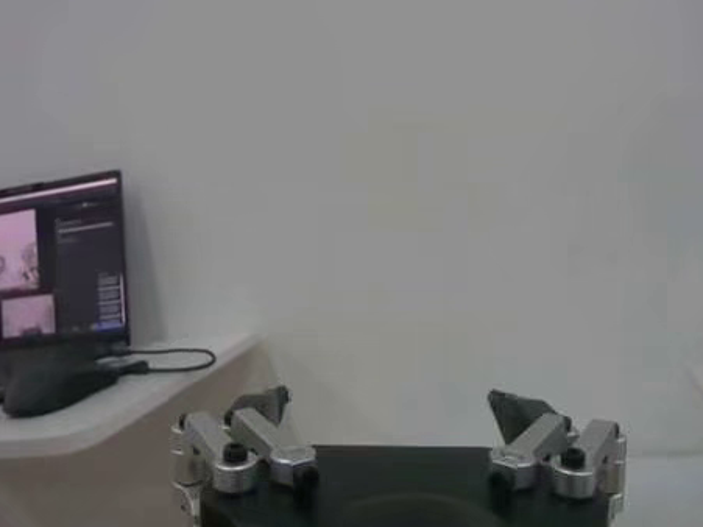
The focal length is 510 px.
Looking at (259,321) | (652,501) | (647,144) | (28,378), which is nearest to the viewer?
(28,378)

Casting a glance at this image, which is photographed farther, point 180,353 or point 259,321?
point 259,321

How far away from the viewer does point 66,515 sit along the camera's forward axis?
81.1 centimetres

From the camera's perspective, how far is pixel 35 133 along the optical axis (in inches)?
30.82

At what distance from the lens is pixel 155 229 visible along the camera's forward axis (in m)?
0.749

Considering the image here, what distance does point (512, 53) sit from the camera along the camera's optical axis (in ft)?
2.089

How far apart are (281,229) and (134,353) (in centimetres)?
24.3

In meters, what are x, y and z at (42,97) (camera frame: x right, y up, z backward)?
(-0.458, 0.246, -0.778)

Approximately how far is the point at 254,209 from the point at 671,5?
576 millimetres

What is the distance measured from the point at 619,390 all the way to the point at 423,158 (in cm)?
38.7

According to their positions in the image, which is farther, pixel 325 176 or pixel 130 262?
pixel 130 262

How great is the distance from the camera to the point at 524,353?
2.138 ft

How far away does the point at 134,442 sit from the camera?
30.53 inches

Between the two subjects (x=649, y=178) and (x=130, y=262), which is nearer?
(x=649, y=178)

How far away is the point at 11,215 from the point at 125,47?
11.52 inches

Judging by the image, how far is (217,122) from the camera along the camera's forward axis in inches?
28.43

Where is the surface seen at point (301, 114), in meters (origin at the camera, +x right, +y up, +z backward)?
(-0.066, 0.200, -0.697)

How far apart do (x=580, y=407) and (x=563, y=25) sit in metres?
0.478

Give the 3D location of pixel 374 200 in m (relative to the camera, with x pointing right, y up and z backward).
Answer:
(0.032, 0.083, -0.681)

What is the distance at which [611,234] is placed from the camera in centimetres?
62.2

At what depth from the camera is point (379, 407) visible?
69.5 cm

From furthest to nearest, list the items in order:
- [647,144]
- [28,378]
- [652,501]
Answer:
[647,144]
[652,501]
[28,378]

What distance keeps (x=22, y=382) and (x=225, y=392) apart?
0.990ft
